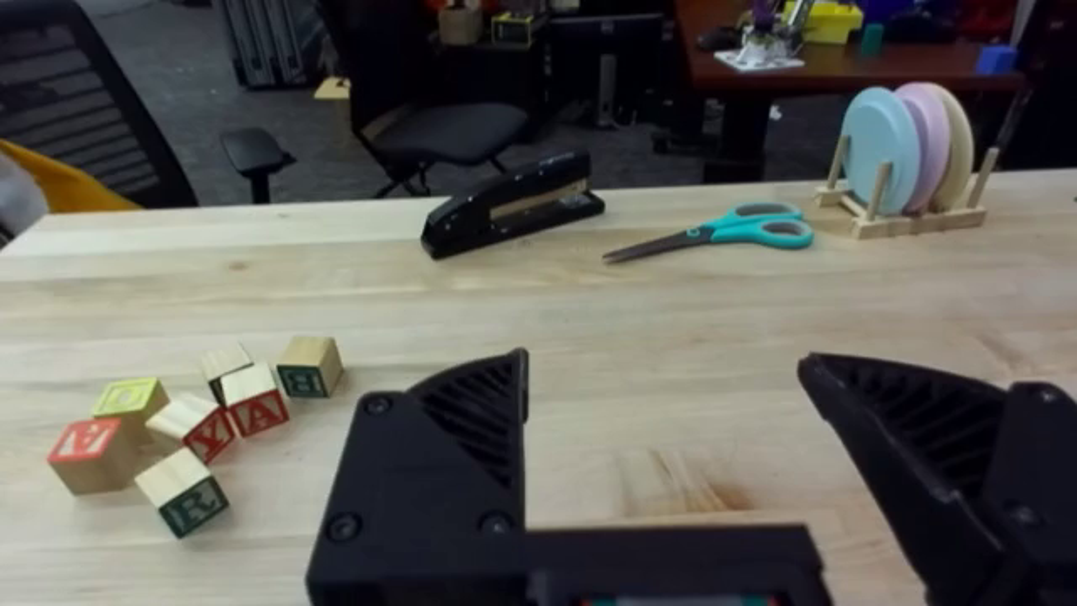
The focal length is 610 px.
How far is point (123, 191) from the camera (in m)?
1.190
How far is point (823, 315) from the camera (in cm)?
44.7
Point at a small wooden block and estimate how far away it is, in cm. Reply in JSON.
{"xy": [177, 485], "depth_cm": 31.3}
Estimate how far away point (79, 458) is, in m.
0.330
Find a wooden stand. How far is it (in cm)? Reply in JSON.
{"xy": [872, 226], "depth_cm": 52.5}
